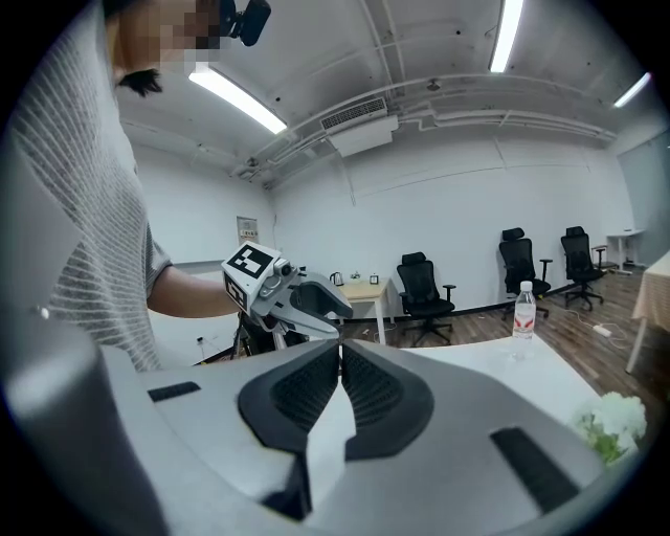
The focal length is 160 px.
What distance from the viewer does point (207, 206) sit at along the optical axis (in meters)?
1.987

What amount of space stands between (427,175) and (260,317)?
9.199ft

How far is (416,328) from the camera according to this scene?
197.8cm

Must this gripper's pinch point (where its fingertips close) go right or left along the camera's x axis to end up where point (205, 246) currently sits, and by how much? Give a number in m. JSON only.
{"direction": "left", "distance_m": 1.987}

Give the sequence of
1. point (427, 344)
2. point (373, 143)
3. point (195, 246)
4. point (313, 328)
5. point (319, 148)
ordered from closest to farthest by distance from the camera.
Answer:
point (313, 328) < point (427, 344) < point (195, 246) < point (373, 143) < point (319, 148)

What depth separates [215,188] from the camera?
2092 millimetres

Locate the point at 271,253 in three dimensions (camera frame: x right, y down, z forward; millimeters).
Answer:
(-107, -15, 239)

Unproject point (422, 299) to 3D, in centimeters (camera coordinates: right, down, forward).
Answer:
(112.2, 49.6, 197.6)

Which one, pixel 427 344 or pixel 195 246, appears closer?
pixel 427 344

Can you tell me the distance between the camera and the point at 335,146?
2.092 meters

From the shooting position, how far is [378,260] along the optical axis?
2.477m

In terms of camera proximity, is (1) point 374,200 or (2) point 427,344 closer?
(2) point 427,344

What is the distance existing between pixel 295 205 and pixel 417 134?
2.581 meters

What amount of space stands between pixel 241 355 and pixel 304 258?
1963 mm

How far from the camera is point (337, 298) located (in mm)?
235

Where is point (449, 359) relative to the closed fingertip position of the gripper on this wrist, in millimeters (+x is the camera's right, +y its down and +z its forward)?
(368, 263, 304)

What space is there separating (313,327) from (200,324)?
264.6 centimetres

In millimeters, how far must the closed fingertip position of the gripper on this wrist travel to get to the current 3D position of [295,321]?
110

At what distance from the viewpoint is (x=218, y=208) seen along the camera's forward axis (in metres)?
2.156

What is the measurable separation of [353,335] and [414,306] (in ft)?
3.308

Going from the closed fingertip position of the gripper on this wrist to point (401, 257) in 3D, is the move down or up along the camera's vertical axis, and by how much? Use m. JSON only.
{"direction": "up", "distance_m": 0.151}

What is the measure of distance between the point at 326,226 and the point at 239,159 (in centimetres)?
190.2

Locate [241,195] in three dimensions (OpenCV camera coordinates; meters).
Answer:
(-1.849, -1.285, 2.572)

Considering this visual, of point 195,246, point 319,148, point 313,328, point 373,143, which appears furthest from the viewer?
point 319,148

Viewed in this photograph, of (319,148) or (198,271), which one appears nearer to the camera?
(198,271)

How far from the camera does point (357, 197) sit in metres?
2.546

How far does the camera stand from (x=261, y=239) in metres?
2.916
